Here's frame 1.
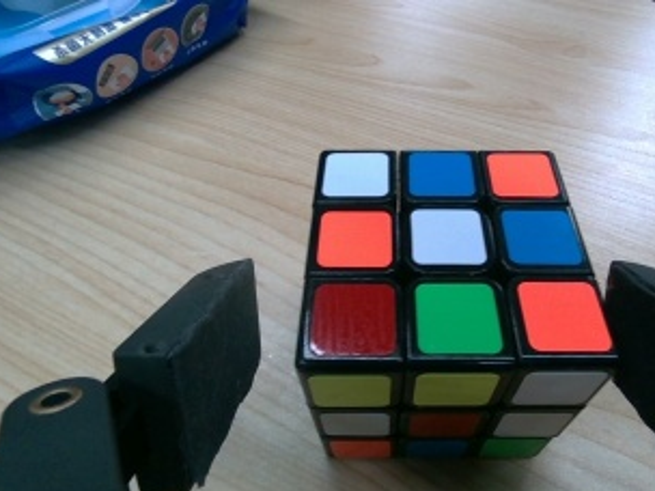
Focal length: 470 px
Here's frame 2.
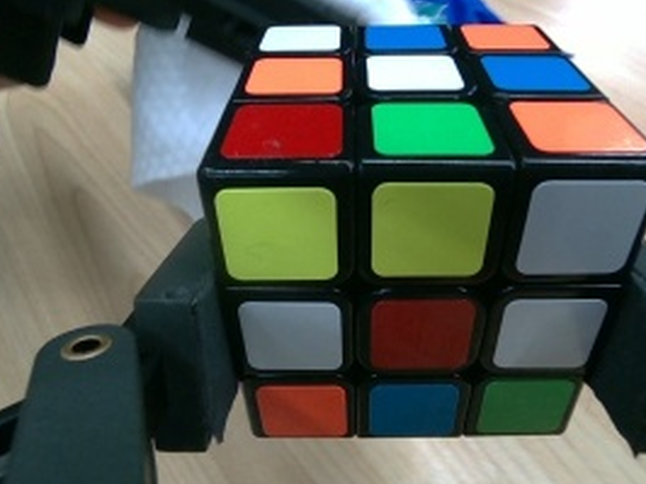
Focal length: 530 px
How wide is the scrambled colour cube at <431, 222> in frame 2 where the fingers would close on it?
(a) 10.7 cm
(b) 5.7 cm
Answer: (b) 5.7 cm
